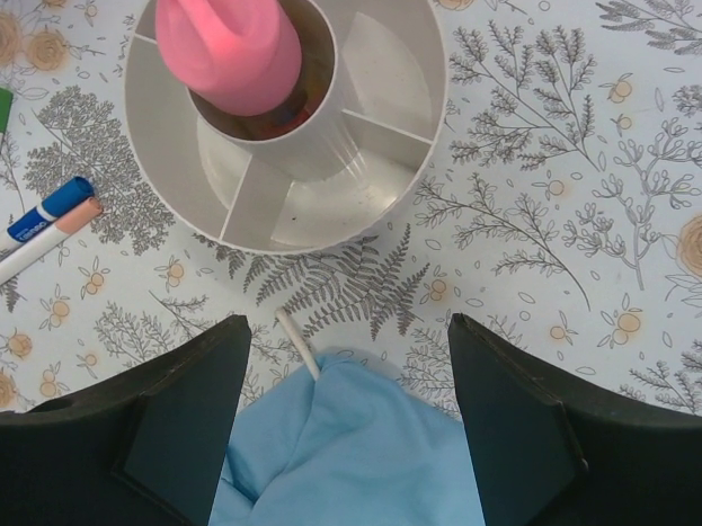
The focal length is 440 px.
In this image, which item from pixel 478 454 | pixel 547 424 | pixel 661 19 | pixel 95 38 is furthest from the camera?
pixel 95 38

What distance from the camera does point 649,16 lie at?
0.261 meters

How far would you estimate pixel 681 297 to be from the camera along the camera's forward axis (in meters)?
0.263

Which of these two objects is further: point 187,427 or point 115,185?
point 115,185

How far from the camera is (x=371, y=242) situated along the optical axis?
11.28 inches

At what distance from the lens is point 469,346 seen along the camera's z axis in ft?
0.412

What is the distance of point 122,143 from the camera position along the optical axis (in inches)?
12.08

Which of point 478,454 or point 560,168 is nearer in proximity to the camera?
point 478,454

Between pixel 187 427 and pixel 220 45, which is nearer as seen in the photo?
pixel 187 427

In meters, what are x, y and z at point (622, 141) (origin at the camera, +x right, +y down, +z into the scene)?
(0.164, -0.073, 0.265)

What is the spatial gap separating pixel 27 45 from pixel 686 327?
477 mm

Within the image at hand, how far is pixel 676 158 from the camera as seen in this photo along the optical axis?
0.261m

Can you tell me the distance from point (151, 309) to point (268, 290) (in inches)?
3.40

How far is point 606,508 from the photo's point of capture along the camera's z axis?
61 millimetres

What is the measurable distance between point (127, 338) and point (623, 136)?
350 mm

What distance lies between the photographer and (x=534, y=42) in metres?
0.270

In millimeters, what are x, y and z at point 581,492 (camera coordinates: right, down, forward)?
(34, 34, 64)

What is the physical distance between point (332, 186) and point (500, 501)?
0.208 m

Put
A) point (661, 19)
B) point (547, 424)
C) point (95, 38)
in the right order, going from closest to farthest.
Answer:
point (547, 424) → point (661, 19) → point (95, 38)

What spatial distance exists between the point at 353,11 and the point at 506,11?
0.310ft

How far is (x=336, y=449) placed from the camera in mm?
273

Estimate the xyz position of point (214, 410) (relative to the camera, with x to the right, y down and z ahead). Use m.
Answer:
(-0.035, 0.038, 0.114)

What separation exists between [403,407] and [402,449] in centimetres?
2.5
